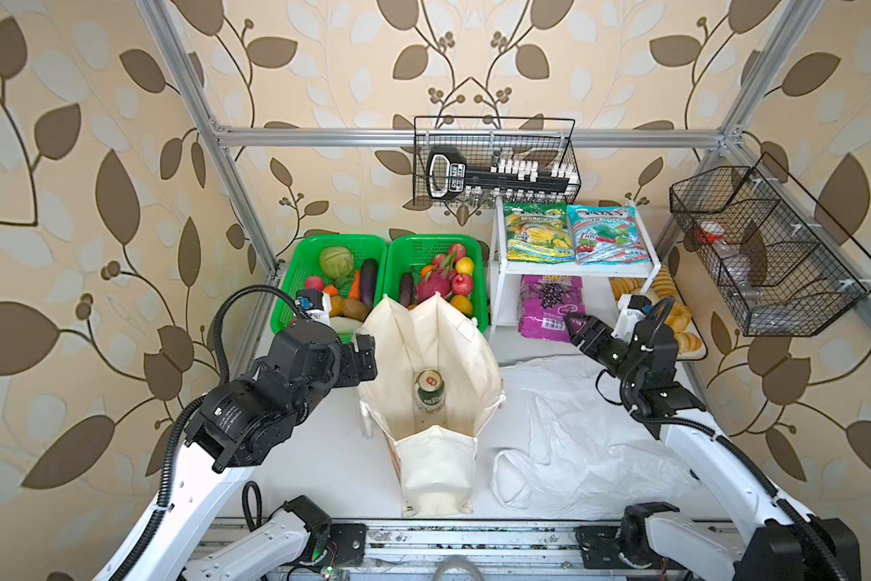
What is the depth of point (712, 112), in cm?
90.2
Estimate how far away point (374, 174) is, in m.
1.023
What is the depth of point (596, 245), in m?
0.759
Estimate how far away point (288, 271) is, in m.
1.093
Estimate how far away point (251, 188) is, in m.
1.063
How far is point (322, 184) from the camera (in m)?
1.046
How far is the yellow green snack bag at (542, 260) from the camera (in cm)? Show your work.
Edges: (508, 261), (575, 260)
Actual span ≈ 13.0 cm
Span in the image = √((575 - 508)² + (261 - 260)²) = 67 px
Focal length ≈ 400 px
Depth = focal length · actual span / span in the image = 400 · 13.0 / 67 = 77.6 cm
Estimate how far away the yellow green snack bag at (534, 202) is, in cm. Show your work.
Edges: (503, 202), (565, 201)
Actual span ≈ 13.1 cm
Span in the image = √((565 - 503)² + (202 - 201)²) = 62 px
Depth = focal length · actual span / span in the image = 400 · 13.1 / 62 = 84.5 cm
